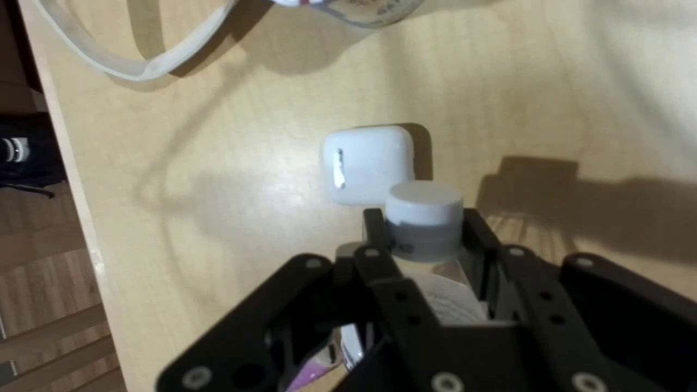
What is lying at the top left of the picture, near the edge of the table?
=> A curved white band
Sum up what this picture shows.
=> A black gripper with a round white object between its fingers is above a pale wooden table holding a few other items.
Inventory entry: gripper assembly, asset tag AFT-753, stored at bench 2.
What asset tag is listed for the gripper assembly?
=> AFT-753
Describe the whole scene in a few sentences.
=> A black gripper reaches in from the bottom of the view over a light wooden tabletop, with a white cylindrical object between its fingers. A small white case, a curved white band and a few partly visible items are on the table, which is marked by several shadows. A wooden floor and some dark items can be seen past the left edge of the table.
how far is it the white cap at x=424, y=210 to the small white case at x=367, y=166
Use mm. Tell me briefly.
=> Estimated: 70mm.
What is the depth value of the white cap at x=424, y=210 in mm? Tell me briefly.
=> 154mm or so.
